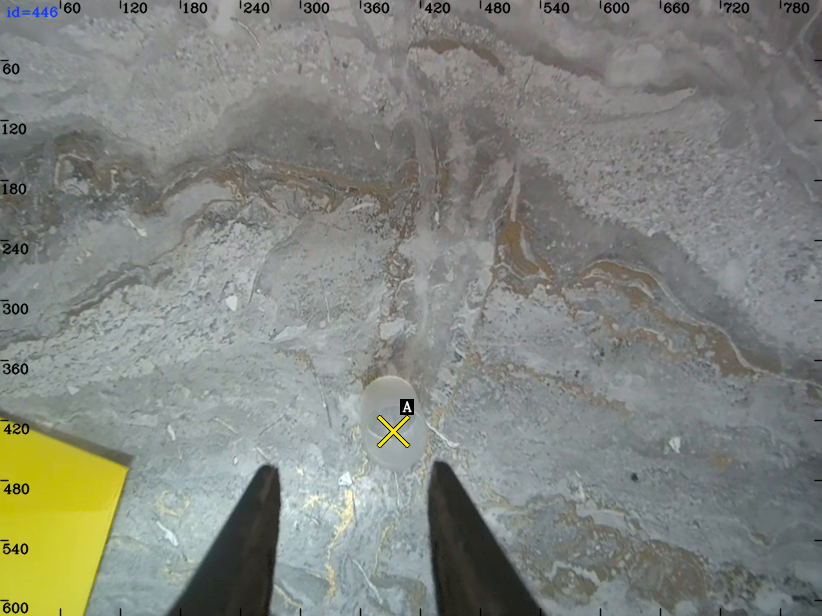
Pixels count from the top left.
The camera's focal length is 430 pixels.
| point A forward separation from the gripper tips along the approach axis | 6.7 cm |
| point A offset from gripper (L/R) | 2.0 cm right |
